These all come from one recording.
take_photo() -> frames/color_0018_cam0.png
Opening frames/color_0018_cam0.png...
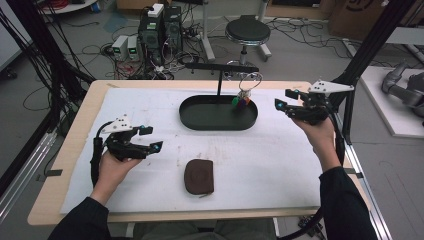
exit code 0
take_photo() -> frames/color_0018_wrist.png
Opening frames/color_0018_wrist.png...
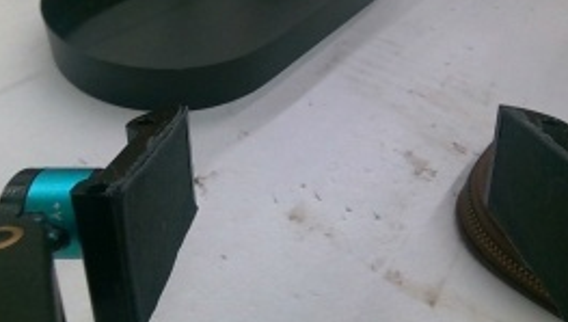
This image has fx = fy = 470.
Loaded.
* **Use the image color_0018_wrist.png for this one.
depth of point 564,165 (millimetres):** 81
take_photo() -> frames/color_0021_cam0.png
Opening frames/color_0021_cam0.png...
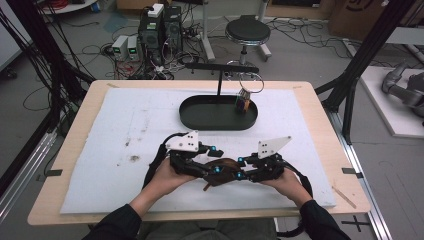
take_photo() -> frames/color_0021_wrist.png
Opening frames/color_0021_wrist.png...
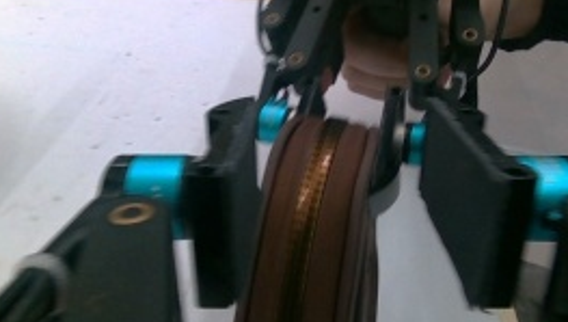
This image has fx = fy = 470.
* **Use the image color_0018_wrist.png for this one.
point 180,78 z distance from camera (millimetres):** 246
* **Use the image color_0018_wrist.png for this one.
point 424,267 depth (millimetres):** 210
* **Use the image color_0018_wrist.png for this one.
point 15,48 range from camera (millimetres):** 289
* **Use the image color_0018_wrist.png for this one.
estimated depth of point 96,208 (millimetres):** 73
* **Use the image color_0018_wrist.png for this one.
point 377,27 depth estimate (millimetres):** 343
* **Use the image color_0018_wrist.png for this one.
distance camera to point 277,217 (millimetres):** 222
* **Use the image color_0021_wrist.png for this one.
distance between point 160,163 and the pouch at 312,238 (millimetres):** 34
